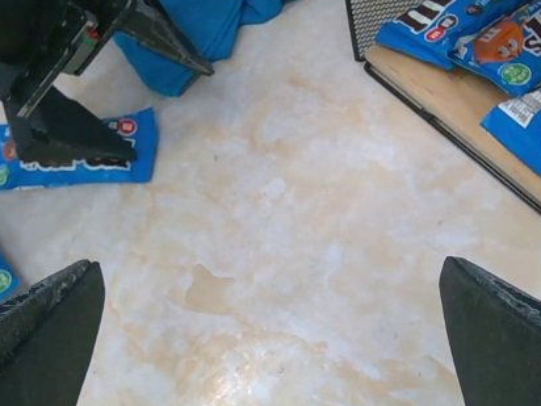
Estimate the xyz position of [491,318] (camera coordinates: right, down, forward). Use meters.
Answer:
(0.045, 0.023, 0.114)

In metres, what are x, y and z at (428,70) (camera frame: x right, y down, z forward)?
(0.105, -0.087, 0.370)

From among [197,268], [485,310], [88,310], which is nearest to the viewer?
[485,310]

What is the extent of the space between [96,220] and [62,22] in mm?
145

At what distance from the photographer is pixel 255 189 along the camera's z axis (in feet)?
1.247

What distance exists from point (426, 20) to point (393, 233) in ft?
0.474

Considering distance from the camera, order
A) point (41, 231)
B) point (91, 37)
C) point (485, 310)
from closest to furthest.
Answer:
point (485, 310) → point (91, 37) → point (41, 231)

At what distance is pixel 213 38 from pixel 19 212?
0.198 metres

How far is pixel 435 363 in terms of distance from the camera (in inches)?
11.46

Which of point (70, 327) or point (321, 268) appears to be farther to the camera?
point (321, 268)

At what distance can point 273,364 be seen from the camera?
0.315 metres

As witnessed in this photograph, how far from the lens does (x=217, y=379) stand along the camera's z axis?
32.0 cm

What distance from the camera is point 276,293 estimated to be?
337 millimetres

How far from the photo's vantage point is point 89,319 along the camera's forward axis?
0.138m

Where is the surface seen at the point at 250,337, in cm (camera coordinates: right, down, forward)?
(-1.1, 7.7, 32.8)

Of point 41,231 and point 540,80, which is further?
point 41,231

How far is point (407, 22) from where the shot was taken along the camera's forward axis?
37.5 centimetres

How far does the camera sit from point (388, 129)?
0.375m

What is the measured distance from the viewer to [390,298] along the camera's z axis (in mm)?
315

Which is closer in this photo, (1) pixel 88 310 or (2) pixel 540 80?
(1) pixel 88 310

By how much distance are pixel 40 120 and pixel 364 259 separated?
222mm

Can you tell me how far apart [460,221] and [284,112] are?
14.9cm

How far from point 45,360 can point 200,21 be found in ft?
1.215
